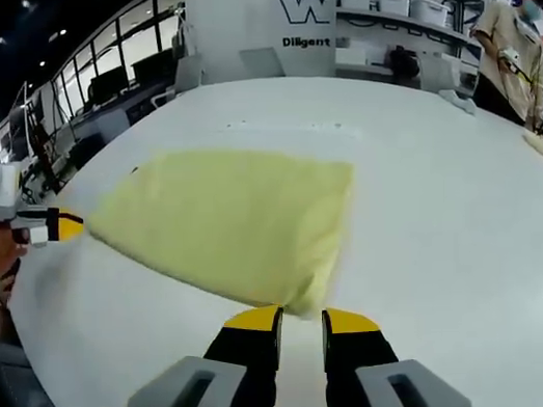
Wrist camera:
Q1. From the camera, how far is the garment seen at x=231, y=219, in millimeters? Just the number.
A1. 227

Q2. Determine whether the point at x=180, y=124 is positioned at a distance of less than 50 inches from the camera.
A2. yes

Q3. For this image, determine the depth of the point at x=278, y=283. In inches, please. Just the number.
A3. 6.5

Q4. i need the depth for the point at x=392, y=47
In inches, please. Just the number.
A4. 66.8

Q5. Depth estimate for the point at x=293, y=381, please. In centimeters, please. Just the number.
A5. 11.2

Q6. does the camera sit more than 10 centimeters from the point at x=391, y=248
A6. yes

